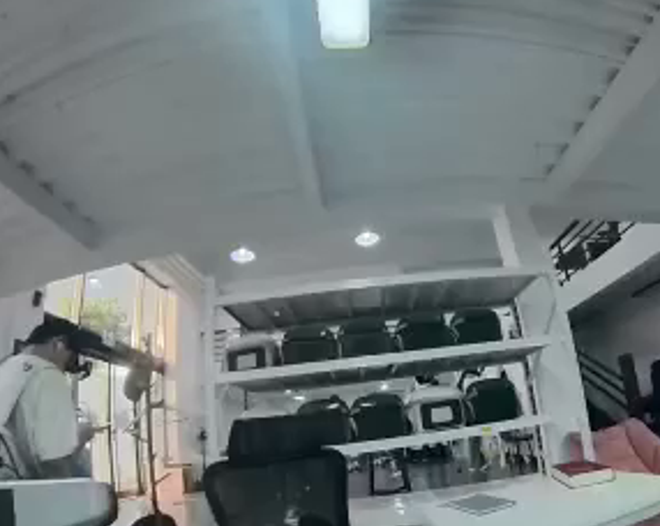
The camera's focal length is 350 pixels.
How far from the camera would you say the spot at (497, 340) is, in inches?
I'd estimate 76.8 inches.
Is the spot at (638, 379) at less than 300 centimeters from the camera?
no
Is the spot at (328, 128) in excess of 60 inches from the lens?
yes
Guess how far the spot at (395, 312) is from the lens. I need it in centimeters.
Approximately 256.9 centimeters.
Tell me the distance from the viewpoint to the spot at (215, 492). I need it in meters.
I'd estimate 1.083 meters.
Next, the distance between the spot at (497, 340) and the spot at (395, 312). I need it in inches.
It's about 32.3 inches.
